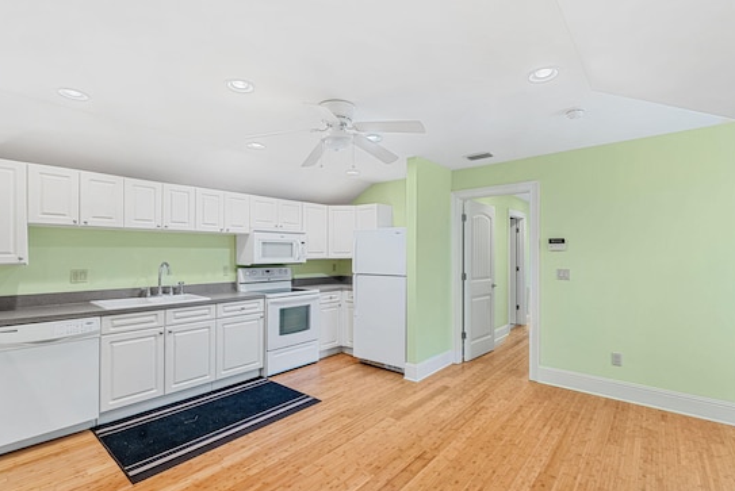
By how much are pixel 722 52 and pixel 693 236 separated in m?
2.40

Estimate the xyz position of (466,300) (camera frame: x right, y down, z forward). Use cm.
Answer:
(128, 72, 469)

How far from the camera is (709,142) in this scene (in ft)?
10.2

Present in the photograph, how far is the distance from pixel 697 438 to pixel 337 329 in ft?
12.1

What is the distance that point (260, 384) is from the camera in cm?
381

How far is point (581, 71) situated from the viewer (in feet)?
7.00

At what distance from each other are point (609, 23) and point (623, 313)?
3043mm

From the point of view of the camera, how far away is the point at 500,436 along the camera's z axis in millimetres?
2813

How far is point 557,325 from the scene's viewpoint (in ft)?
12.7

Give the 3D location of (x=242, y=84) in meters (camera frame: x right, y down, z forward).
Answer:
(-0.82, -1.05, 2.34)

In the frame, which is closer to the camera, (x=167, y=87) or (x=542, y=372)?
(x=167, y=87)

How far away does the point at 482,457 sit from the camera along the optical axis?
2514mm

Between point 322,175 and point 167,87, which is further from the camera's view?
point 322,175

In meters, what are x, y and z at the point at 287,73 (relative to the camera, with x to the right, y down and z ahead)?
(-0.49, -1.05, 2.19)

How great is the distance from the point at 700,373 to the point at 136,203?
5323 mm

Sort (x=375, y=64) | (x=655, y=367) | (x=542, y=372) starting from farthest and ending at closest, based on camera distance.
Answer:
(x=542, y=372) > (x=655, y=367) > (x=375, y=64)

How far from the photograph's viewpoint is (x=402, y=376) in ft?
13.5

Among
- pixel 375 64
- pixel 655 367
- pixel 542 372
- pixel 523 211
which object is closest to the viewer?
pixel 375 64

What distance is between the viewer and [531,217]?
13.4 ft

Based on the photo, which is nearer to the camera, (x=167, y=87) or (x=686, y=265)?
(x=167, y=87)

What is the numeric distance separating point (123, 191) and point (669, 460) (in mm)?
4889

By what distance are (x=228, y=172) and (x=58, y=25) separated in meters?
2.49

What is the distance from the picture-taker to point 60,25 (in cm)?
170
